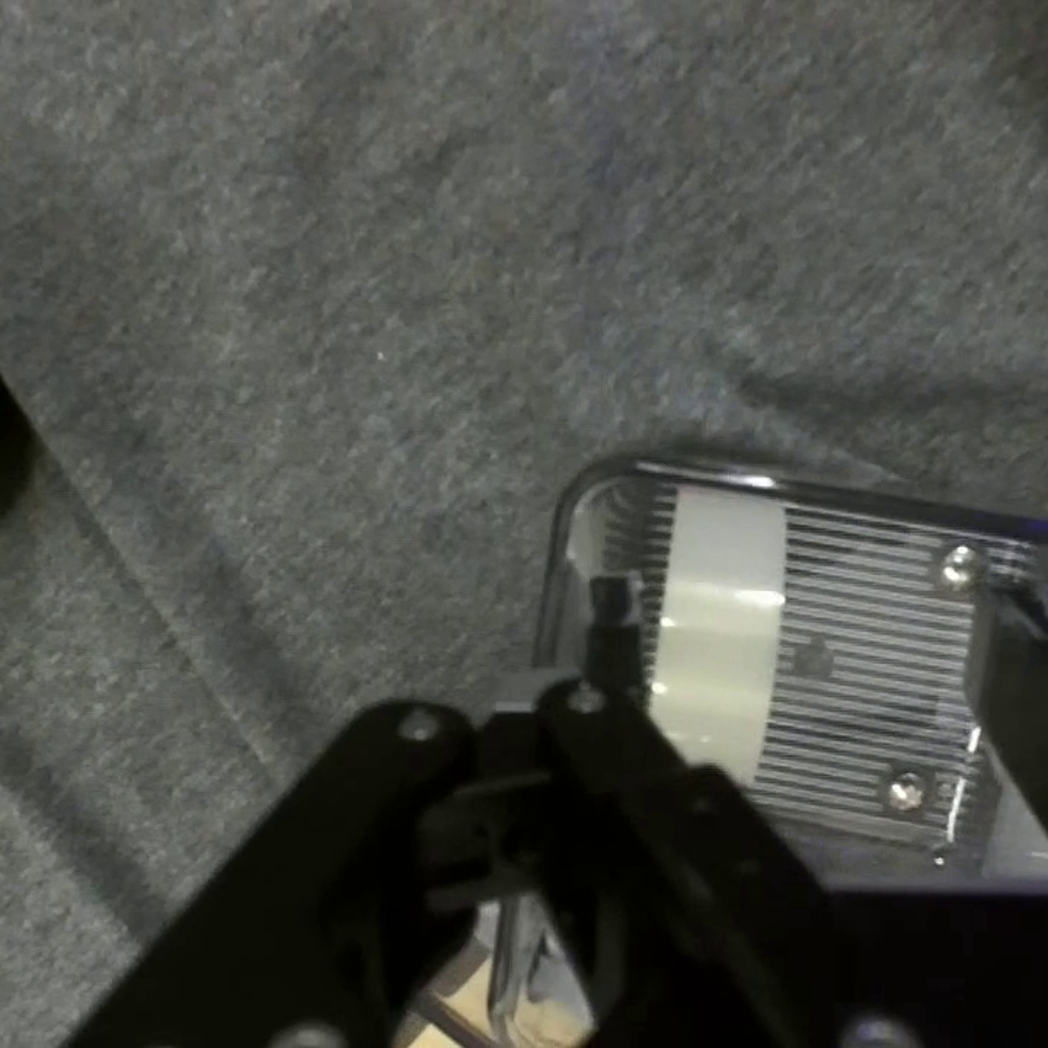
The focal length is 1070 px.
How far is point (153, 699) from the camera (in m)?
0.240
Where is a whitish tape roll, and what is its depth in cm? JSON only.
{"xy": [724, 591], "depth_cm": 20.3}
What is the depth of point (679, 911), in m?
0.084
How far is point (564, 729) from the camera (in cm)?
11.7
